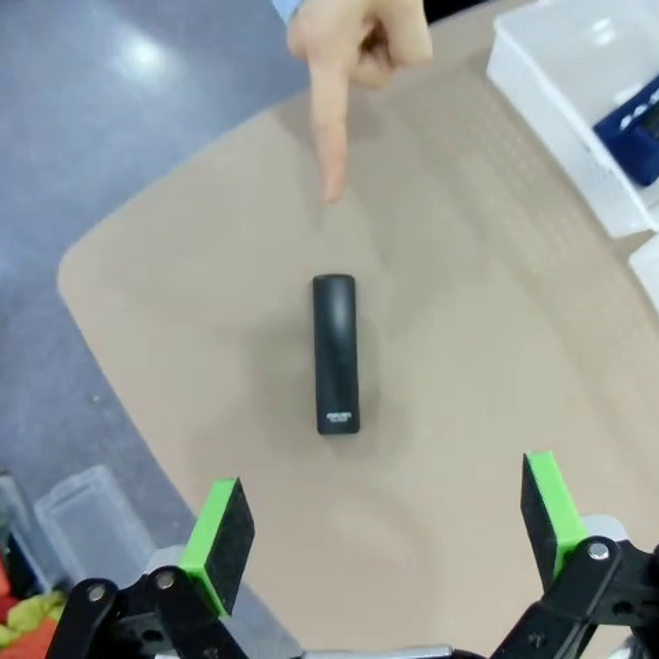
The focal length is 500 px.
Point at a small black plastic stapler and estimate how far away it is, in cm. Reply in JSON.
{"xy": [334, 356], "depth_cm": 33.1}
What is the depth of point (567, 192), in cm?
39.5
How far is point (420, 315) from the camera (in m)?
0.384
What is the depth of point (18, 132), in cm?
133.0
